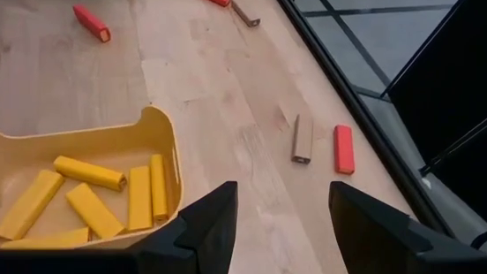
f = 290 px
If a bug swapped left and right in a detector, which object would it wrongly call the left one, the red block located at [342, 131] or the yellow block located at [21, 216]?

the red block

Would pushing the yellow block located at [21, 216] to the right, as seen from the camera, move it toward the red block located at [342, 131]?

yes

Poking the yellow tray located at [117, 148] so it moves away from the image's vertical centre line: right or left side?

right

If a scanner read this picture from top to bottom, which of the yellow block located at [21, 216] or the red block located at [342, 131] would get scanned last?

the yellow block

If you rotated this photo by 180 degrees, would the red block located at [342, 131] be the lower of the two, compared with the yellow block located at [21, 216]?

yes

